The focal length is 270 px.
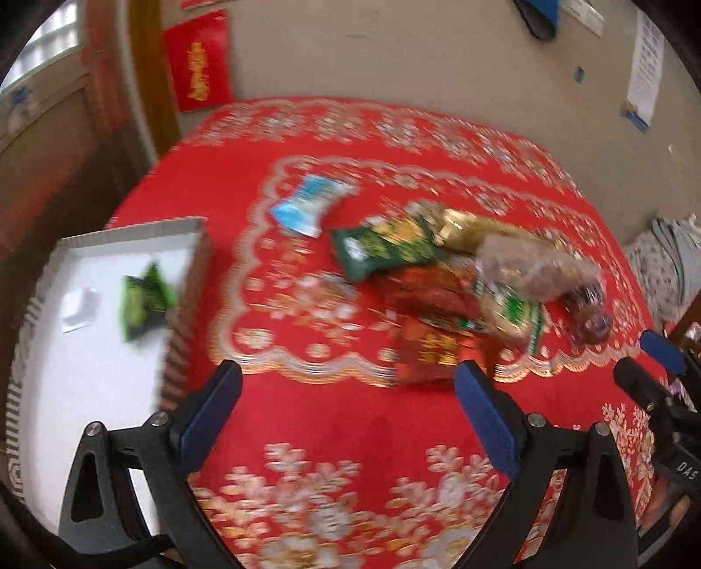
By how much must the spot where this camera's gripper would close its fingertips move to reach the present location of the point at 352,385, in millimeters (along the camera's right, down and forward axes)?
(4, 29, 39)

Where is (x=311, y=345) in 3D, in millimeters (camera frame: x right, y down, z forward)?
(-25, 39, 183)

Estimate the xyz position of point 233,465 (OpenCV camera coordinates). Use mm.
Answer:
(-71, 111, 132)

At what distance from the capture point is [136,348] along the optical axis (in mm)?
162

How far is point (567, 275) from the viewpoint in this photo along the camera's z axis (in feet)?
0.544

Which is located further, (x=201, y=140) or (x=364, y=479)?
(x=201, y=140)

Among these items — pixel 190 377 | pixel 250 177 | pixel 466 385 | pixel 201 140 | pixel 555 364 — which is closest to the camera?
pixel 466 385

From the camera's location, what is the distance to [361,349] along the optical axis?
0.605 feet

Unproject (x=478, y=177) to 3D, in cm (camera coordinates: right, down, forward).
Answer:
(19.2, -16.4, 33.7)

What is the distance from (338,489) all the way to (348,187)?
26.9 cm

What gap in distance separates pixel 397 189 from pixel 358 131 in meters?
0.168

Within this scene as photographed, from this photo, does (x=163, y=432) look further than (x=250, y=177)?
No

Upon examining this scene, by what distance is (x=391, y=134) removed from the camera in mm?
384

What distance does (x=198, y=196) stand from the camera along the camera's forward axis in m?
0.267

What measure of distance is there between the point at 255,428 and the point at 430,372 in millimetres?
117

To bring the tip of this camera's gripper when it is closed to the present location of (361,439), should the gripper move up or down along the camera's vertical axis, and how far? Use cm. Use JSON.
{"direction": "down", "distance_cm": 6.0}

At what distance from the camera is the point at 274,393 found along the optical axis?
0.162 metres

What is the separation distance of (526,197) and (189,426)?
1.493 feet

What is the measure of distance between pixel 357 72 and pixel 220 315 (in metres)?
0.559

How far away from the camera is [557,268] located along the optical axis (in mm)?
168

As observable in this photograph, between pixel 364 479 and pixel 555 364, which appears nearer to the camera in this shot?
pixel 364 479

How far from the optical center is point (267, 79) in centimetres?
44.4

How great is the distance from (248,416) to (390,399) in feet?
0.309

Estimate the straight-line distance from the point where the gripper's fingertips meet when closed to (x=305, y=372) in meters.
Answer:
0.054

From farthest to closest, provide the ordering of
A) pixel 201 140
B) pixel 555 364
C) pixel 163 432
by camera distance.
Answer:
pixel 201 140
pixel 555 364
pixel 163 432

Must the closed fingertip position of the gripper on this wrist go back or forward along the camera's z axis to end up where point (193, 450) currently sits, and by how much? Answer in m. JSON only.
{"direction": "back", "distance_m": 0.069}

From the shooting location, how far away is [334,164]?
1.022 feet
